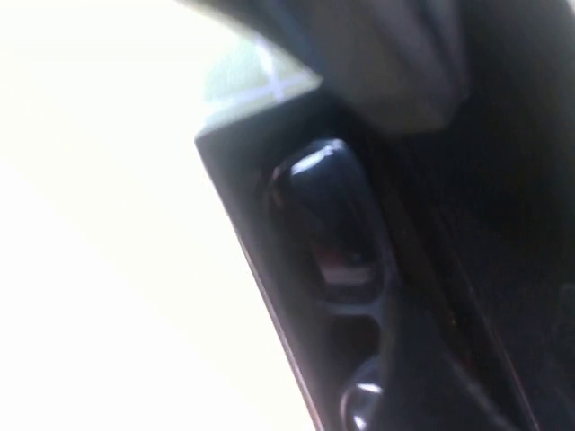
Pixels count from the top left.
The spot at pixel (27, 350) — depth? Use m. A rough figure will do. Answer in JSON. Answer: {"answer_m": 0.21}
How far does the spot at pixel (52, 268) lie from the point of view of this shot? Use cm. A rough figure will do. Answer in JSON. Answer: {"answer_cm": 21}
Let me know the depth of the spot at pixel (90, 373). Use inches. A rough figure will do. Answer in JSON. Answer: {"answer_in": 8}
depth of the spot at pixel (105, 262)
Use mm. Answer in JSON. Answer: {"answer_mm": 209}
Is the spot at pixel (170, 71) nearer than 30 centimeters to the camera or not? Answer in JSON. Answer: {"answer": true}
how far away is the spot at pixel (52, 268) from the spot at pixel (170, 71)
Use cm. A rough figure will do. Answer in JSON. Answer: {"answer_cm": 9}
